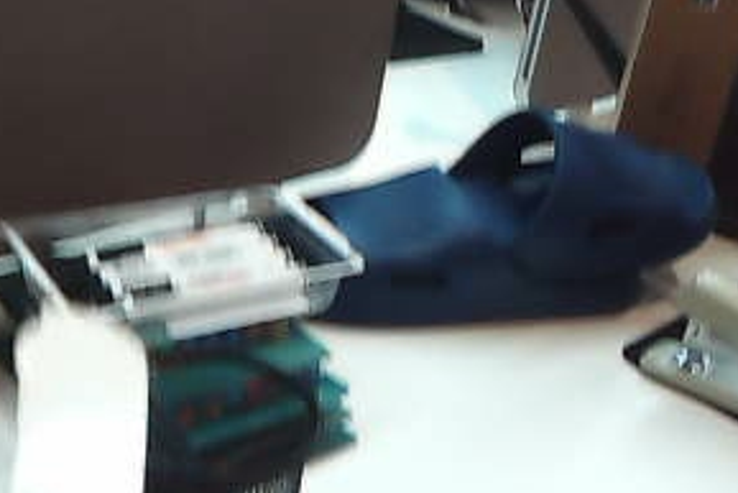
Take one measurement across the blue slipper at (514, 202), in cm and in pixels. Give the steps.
True size ≈ 13.4 cm
Edge pixels: (509, 119), (521, 318)
Size in pixels = √((521 - 509)² + (318 - 119)²) = 199 px
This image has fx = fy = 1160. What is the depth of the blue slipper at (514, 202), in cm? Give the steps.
Distance from the camera = focal length × true size / size in pixels = 1160 × 13.4 / 199 = 78.1 cm
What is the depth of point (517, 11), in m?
1.465
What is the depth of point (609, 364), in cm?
71.7
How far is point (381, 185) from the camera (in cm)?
76.3
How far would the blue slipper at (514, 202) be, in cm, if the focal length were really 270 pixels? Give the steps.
Distance from the camera = focal length × true size / size in pixels = 270 × 13.4 / 199 = 18.2 cm
